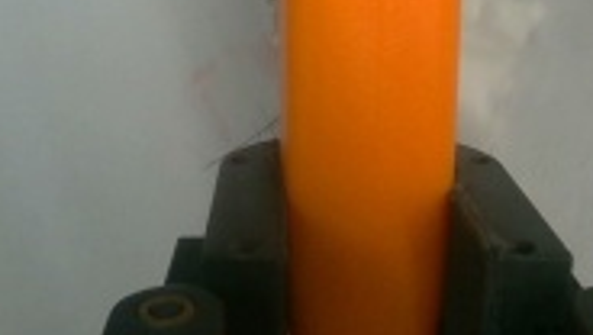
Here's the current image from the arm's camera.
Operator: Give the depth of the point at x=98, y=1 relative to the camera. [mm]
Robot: Measured from the camera, the point at x=98, y=1 is 208 millimeters away.
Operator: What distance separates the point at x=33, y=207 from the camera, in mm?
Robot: The range from the camera to the point at x=33, y=207 is 201 millimeters.
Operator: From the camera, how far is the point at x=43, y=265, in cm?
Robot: The camera is separated from the point at x=43, y=265 by 19.8 centimeters.
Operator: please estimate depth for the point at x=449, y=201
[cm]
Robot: Measured from the camera, the point at x=449, y=201 is 9.1 centimeters away.
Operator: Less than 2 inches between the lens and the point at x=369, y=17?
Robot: no
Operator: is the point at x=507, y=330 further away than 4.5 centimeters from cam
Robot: yes
